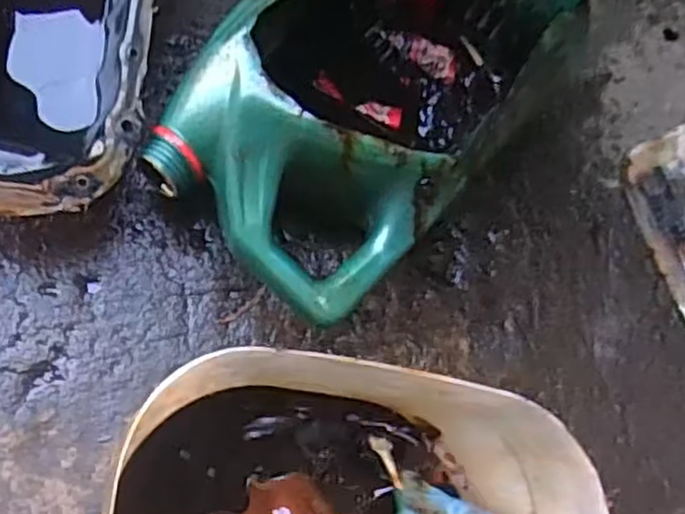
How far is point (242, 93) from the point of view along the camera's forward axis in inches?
17.58

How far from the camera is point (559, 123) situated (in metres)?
0.66

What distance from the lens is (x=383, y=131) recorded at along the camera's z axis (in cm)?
59.7

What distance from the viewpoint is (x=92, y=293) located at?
501 mm

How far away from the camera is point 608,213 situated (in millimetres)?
649

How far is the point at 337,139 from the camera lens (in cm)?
45.1

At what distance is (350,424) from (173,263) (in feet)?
0.58

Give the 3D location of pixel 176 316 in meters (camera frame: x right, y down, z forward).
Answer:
(-0.126, 0.045, 0.518)

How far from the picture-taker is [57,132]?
1.634 ft

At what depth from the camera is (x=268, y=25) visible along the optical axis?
58.3 centimetres

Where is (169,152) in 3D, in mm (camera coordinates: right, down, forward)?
(-114, -64, 462)

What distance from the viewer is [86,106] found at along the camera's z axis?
50.7 cm

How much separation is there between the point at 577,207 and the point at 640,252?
68 mm

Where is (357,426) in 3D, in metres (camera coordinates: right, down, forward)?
(0.008, 0.125, 0.512)
